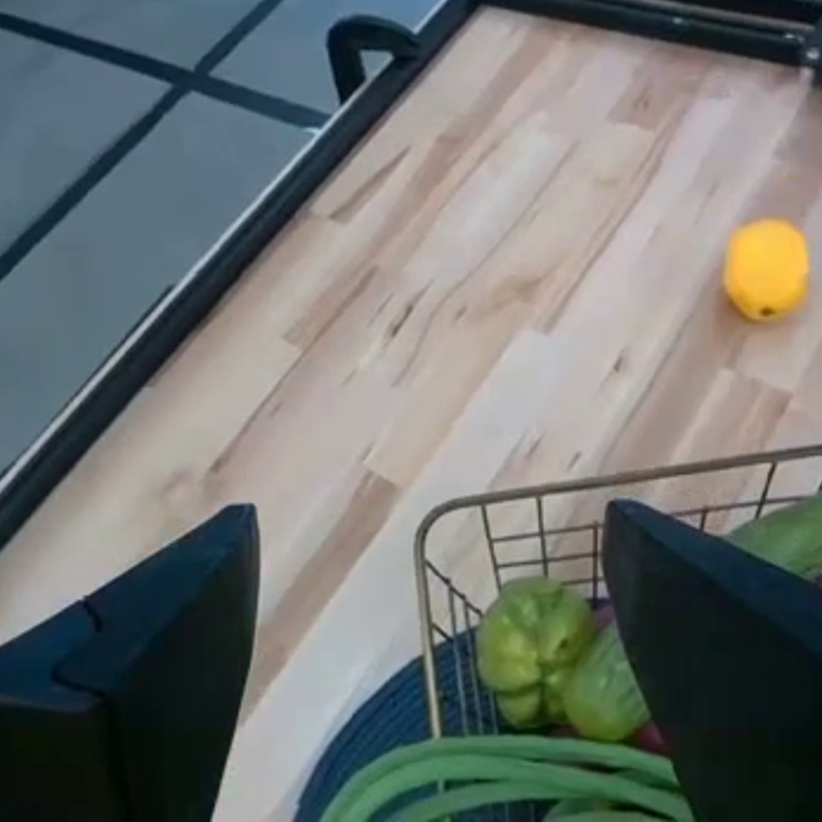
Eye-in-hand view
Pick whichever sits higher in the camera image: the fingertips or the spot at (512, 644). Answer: the fingertips
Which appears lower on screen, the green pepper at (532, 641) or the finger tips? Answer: the green pepper at (532, 641)
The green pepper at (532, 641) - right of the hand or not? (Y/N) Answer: Y
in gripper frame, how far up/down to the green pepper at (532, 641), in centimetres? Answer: 15.7 cm down
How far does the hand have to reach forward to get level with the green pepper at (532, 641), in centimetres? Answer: approx. 18.4 cm
